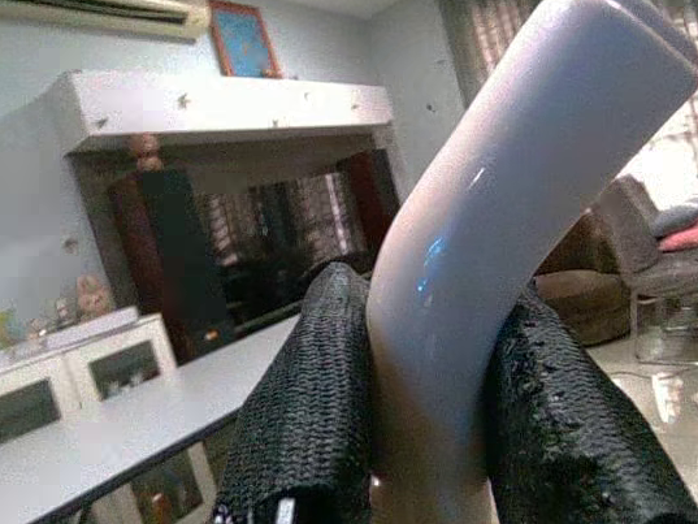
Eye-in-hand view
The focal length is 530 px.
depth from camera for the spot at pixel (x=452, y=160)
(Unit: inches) Estimated at 3.0 inches.
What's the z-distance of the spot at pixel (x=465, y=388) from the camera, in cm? Close to 7.4 centimeters.
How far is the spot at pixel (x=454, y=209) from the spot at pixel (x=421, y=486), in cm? About 4.1 centimeters, straight-line.
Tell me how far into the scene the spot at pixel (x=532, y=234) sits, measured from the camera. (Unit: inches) Looks like 2.8 inches.
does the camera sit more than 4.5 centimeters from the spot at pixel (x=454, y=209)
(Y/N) Y
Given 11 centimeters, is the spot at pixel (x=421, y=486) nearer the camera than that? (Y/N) Y
